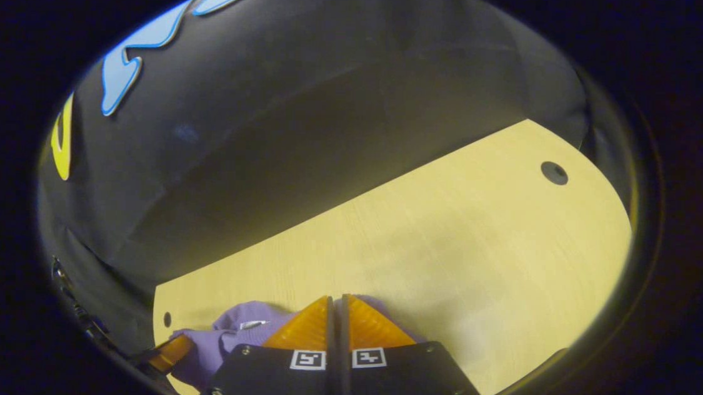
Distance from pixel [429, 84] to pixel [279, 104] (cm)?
Best guess: 18.8 cm.

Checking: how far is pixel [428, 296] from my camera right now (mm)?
Estimated at 169 mm.

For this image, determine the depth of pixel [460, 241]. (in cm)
19.8 cm, roughly.

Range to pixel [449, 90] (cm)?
That's 21.9 cm.

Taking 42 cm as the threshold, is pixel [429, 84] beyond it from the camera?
No

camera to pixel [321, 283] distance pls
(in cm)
Depth: 22.4 cm.

